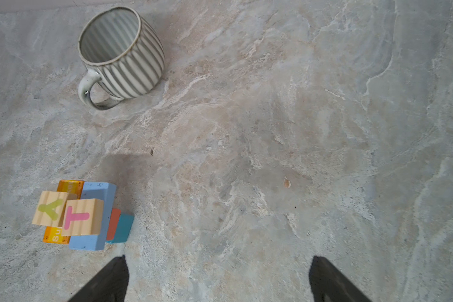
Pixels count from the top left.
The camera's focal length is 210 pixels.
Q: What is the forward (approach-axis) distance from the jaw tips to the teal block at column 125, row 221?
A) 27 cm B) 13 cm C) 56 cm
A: B) 13 cm
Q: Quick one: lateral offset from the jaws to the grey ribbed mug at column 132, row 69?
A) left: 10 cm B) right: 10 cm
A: A) left: 10 cm
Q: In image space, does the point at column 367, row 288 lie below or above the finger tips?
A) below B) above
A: A) below
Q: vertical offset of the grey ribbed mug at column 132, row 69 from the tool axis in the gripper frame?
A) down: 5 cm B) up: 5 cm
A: B) up: 5 cm
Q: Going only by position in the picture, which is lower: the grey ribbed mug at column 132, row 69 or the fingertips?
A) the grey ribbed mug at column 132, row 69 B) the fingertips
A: B) the fingertips
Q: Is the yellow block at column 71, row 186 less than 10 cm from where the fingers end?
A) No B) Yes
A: A) No
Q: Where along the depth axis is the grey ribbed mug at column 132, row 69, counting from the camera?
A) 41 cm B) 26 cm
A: B) 26 cm
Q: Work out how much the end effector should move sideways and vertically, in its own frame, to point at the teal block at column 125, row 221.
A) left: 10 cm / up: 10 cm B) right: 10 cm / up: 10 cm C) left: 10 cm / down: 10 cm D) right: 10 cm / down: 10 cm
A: C) left: 10 cm / down: 10 cm
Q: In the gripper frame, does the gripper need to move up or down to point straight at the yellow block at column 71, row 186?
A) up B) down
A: B) down
